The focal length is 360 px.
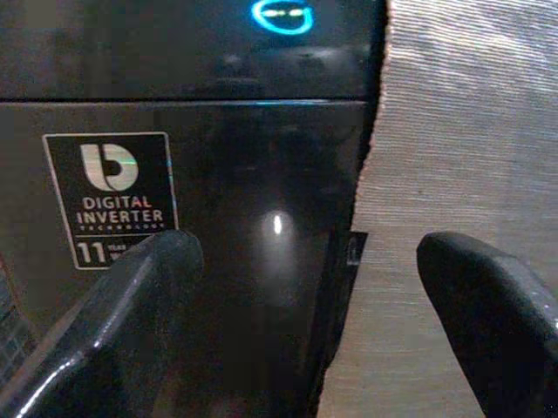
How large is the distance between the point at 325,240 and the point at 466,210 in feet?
0.266

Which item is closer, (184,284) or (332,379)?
(184,284)

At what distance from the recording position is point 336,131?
0.159 meters

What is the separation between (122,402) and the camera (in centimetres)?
6.1

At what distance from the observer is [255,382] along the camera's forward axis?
21.4 centimetres

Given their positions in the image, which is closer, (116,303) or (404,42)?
(116,303)

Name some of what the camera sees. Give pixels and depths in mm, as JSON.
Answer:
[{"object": "beige towel", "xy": [462, 148], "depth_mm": 176}]

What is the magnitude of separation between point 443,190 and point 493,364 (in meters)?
0.128

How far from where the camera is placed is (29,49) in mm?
134

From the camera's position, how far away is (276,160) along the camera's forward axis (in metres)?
0.161

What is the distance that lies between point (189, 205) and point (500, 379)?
0.436 feet

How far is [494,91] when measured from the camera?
168 millimetres

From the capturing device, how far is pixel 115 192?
0.157m

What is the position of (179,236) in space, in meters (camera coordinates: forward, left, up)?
(0.092, 0.027, -0.007)

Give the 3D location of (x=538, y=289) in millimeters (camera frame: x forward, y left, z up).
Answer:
(64, -46, -14)

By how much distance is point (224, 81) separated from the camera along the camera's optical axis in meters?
0.146

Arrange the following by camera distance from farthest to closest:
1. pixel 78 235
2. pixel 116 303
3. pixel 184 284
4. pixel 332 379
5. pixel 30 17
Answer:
1. pixel 332 379
2. pixel 78 235
3. pixel 30 17
4. pixel 184 284
5. pixel 116 303

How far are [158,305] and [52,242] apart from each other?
0.409 feet
